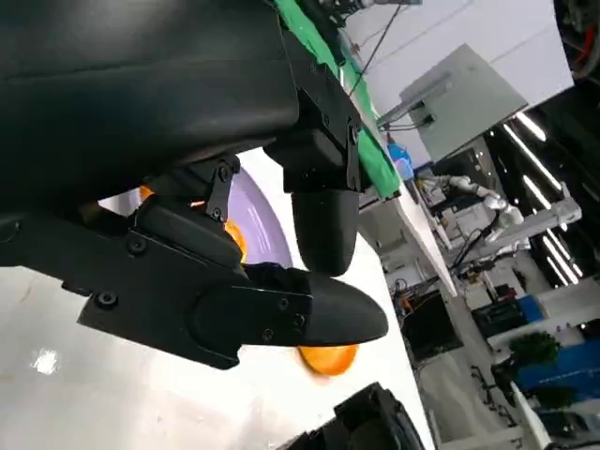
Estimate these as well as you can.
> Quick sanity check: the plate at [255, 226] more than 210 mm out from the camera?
yes
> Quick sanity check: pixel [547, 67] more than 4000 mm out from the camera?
no
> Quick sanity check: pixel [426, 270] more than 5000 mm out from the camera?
no
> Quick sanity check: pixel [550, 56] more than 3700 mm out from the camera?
no
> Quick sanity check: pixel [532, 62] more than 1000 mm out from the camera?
yes
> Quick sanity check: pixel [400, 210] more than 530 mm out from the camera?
yes
